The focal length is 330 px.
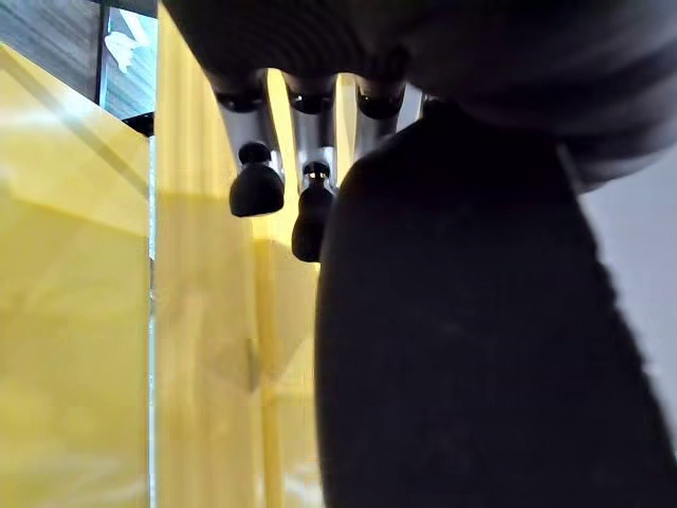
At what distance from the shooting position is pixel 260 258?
0.145 metres

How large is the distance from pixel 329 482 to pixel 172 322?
0.319 feet

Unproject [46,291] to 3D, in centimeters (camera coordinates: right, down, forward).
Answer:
(-47.6, 3.0, 52.7)

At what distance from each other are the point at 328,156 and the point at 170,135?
71 millimetres

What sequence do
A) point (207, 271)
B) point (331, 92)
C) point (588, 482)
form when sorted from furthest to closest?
point (207, 271) > point (331, 92) > point (588, 482)

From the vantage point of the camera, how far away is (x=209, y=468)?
0.114 metres

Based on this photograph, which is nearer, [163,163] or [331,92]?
[331,92]

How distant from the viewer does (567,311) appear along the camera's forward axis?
48 mm

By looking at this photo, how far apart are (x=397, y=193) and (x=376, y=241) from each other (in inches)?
0.40

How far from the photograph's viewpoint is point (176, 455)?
0.371 ft

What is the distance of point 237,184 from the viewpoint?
0.113 metres

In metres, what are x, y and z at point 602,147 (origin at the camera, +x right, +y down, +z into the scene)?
(0.043, -0.021, 0.056)

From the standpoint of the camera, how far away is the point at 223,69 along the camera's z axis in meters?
0.081

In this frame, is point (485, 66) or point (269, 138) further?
point (269, 138)

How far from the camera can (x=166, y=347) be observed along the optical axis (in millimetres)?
121

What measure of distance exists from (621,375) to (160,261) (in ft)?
0.452

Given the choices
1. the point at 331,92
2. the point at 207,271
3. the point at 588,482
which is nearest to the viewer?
the point at 588,482

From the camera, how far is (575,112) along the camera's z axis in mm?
50

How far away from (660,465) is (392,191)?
0.053 meters

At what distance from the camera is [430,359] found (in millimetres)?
51

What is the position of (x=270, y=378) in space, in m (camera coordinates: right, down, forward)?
(-0.030, 0.042, 0.133)

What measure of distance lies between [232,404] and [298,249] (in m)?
0.062

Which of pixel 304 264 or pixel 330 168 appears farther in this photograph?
pixel 304 264
